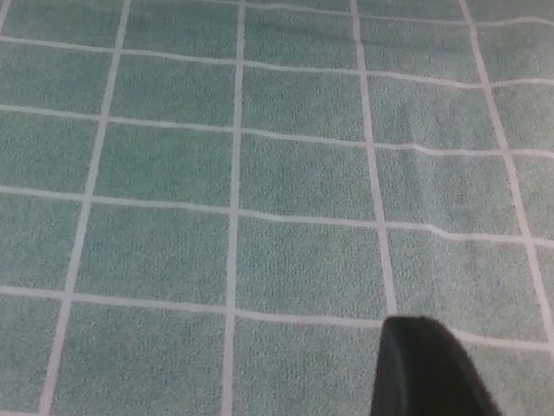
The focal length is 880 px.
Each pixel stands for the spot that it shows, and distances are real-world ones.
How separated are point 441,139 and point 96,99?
12.7 centimetres

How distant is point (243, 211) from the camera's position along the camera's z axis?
29.1cm

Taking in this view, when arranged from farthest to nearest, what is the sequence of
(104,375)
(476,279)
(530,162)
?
(530,162) > (476,279) > (104,375)

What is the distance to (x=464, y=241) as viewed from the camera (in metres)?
0.30

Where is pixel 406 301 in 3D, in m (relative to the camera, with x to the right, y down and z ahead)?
(0.039, 0.028, 0.274)

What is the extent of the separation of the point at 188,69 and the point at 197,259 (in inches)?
3.69

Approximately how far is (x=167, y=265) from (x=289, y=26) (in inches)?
5.37

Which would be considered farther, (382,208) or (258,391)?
(382,208)

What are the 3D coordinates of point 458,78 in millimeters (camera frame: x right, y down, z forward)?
(71, -51, 356)

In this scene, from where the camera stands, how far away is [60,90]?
1.045 ft

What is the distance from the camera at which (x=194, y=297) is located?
0.868 ft

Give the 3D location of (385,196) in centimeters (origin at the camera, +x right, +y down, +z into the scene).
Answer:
(3.6, -0.4, 30.5)

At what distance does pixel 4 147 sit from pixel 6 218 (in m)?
0.03

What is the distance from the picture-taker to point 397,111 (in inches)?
13.25

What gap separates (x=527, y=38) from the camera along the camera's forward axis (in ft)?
1.24

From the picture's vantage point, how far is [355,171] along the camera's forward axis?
12.25 inches

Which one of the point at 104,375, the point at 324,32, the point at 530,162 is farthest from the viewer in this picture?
the point at 324,32

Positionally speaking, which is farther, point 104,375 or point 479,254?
point 479,254

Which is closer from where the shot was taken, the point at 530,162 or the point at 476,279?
the point at 476,279

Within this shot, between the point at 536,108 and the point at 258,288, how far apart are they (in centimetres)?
14.3

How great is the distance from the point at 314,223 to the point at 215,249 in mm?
35

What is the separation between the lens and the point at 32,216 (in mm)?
276

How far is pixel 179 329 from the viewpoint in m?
0.26
